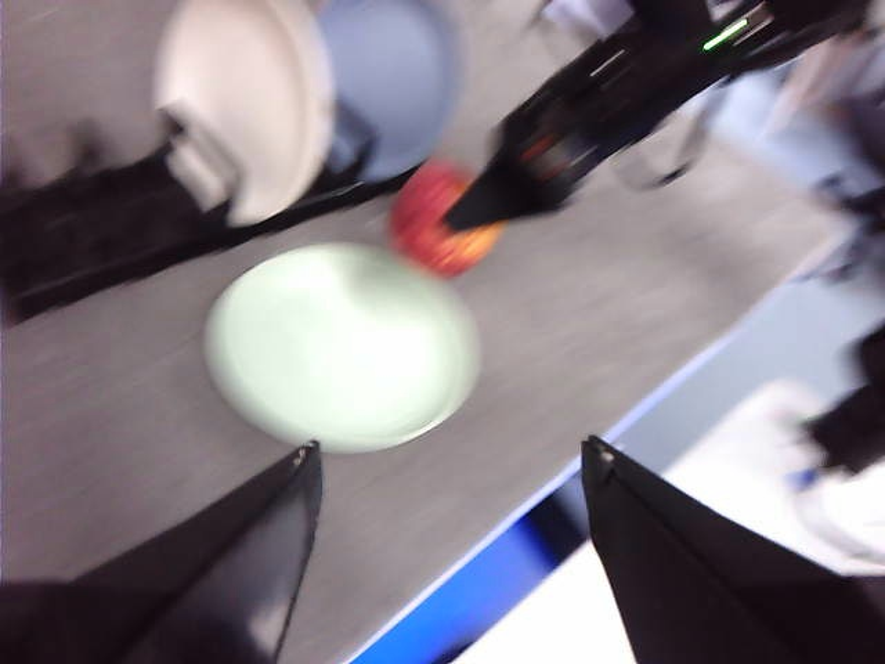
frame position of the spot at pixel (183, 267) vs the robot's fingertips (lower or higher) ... higher
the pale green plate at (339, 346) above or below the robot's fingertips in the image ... above
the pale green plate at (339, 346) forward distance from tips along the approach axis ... 36 centimeters
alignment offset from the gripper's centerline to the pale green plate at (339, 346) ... 9 centimeters left and 12 centimeters down
